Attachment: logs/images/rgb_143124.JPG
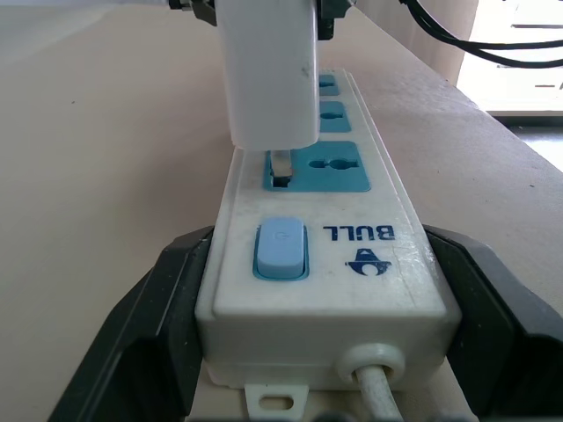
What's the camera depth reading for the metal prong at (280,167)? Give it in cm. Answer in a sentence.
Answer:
Relative to the camera, the metal prong at (280,167) sits at a depth of 10.6 cm.
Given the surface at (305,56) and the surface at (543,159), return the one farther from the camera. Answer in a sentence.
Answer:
Of the surface at (305,56) and the surface at (543,159), the one farther from the camera is the surface at (543,159).
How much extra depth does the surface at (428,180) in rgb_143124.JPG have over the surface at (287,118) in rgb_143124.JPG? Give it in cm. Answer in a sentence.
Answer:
Along the optical axis, the surface at (428,180) in rgb_143124.JPG lies beyond the surface at (287,118) in rgb_143124.JPG by 8.2 cm.
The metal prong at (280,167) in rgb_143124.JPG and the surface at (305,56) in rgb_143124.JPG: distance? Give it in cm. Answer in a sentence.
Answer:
The 3D distance between the metal prong at (280,167) in rgb_143124.JPG and the surface at (305,56) in rgb_143124.JPG comes to 3.7 cm.
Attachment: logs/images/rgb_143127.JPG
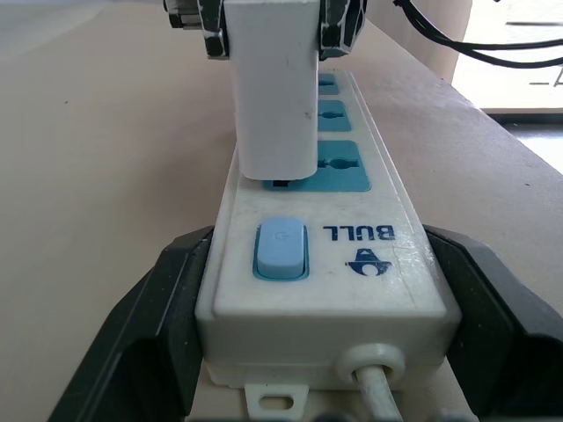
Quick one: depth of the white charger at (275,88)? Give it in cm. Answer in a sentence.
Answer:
The distance from the camera to the white charger at (275,88) is 8.5 cm.
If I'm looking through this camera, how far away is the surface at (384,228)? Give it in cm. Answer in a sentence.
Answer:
Along the camera's viewing axis, the surface at (384,228) is 9.3 cm out.
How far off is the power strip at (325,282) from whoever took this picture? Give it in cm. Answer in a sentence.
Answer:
The photo places the power strip at (325,282) at a depth of 7.9 cm.
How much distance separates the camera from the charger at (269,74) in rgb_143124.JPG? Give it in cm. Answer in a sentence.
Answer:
Seen from the camera, the charger at (269,74) in rgb_143124.JPG lies at a depth of 7.8 cm.
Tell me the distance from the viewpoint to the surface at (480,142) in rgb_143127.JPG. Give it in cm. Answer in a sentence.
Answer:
Seen from the camera, the surface at (480,142) in rgb_143127.JPG lies at a depth of 20.1 cm.
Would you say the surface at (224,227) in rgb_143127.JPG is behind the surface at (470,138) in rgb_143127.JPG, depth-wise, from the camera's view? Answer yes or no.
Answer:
No
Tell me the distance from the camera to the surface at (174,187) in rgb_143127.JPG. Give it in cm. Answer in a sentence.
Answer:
The surface at (174,187) in rgb_143127.JPG sits 15.9 cm from the camera.
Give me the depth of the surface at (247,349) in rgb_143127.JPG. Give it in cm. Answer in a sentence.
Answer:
The camera is separated from the surface at (247,349) in rgb_143127.JPG by 7.9 cm.
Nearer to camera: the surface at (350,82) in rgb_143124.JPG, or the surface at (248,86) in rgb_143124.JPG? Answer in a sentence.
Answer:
Looking at the surface at (350,82) in rgb_143124.JPG and the surface at (248,86) in rgb_143124.JPG, the camera sits closer to the surface at (248,86) in rgb_143124.JPG.
